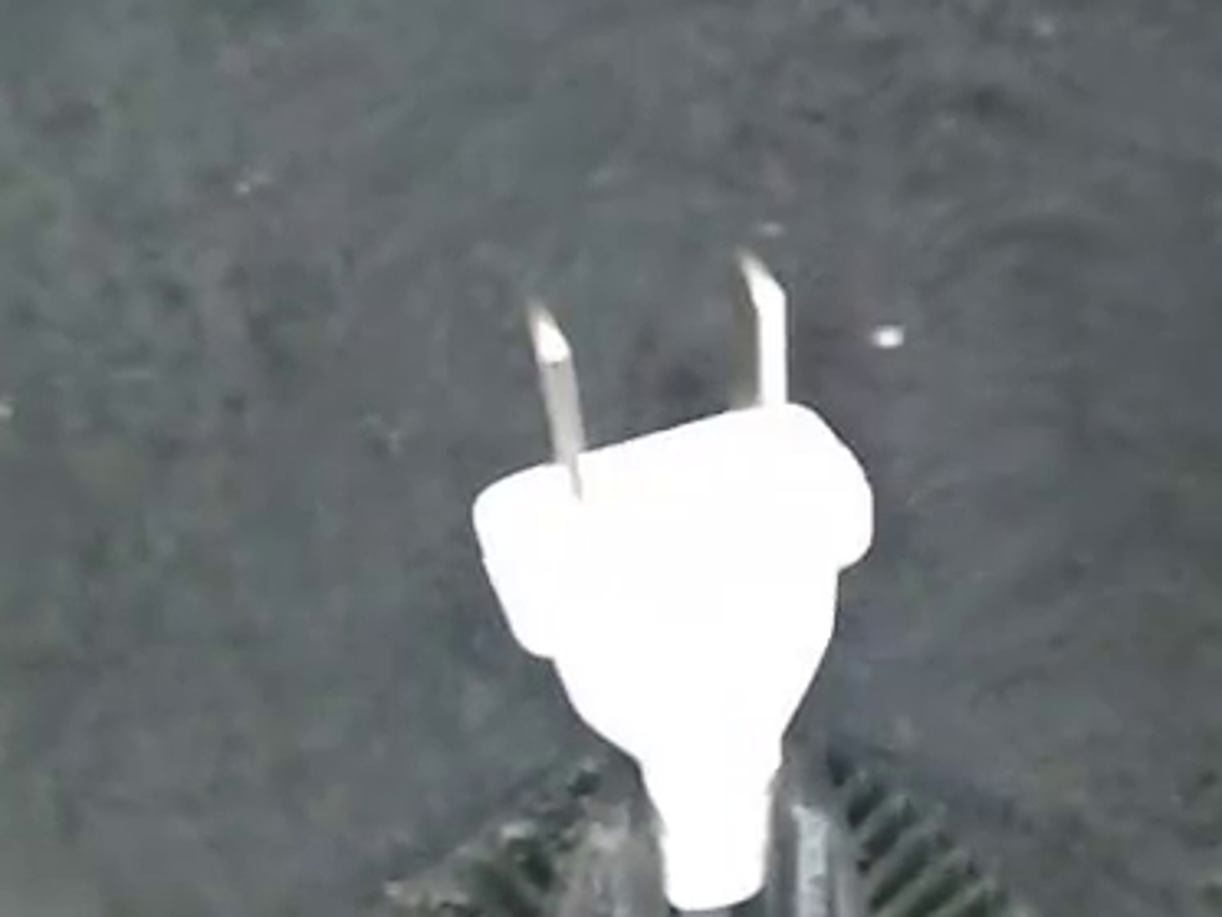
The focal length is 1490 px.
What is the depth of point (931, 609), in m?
0.109
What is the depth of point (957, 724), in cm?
11.3
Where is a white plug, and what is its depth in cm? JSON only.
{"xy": [665, 563], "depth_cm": 9.8}
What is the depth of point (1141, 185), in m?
0.095
